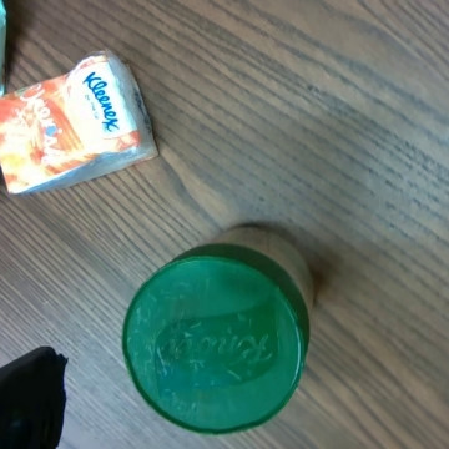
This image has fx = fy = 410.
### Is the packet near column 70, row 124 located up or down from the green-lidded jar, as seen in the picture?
up

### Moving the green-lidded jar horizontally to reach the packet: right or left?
left

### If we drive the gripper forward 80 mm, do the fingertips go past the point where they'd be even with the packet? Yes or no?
no

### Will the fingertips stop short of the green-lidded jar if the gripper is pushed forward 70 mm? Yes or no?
no

